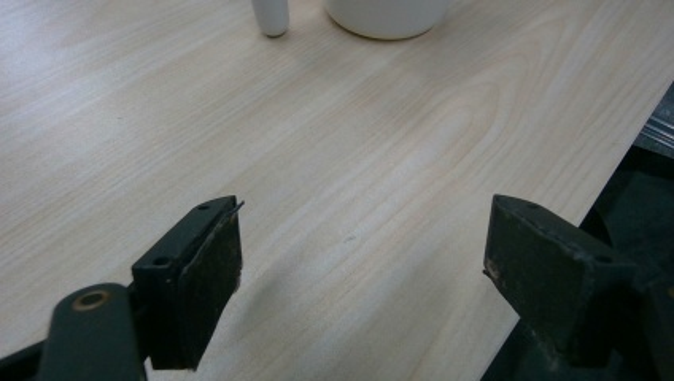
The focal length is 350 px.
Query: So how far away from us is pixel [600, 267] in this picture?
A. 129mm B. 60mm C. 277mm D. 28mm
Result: B.
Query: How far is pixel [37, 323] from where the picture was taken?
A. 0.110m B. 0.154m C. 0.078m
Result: A.
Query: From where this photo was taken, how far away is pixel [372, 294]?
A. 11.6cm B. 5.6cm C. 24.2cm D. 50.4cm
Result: A.
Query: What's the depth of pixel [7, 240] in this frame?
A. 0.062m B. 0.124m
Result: B.
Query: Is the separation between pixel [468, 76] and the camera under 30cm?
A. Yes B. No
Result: A.
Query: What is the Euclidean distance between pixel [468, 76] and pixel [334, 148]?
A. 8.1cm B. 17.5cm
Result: A.
